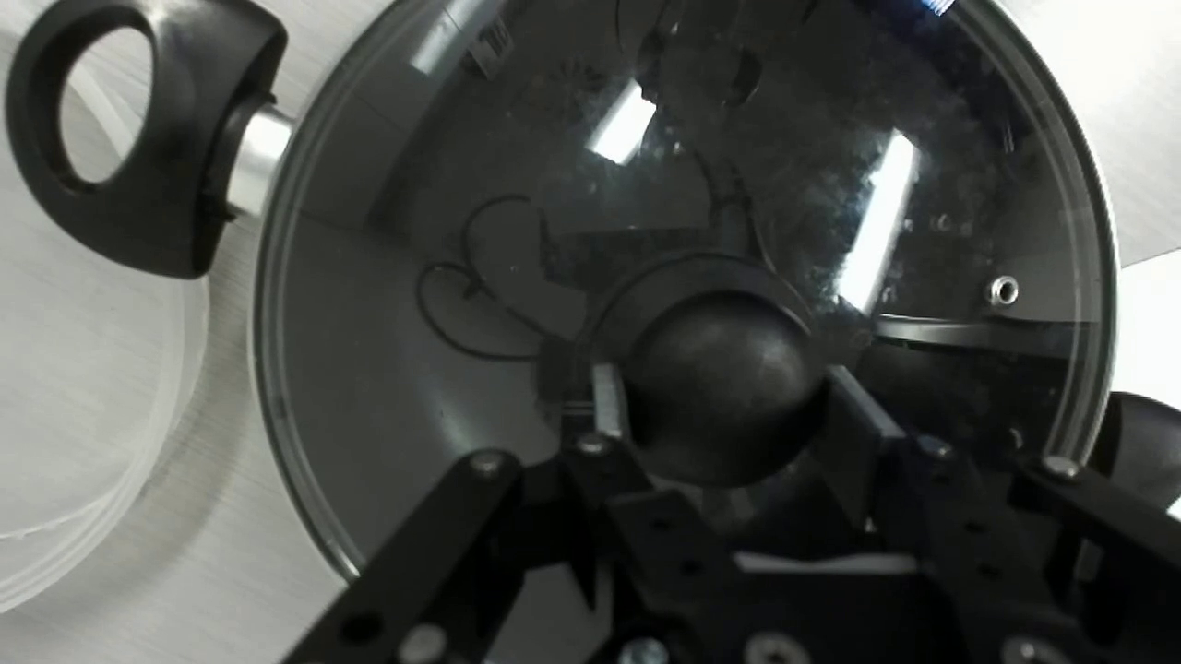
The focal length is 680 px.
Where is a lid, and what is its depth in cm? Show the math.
Pixel: (547, 146)
Edge pixels: (258, 304), (1095, 173)
Size in the image = √((1095 − 258)² + (304 − 173)²) = 847 px
Real size ≈ 24.9 cm
Depth = focal length × real size ÷ size in the image = 680 × 24.9 ÷ 847 = 20.0 cm
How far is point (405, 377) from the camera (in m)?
0.208
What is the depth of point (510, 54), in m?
0.191
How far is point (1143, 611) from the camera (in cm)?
10.1
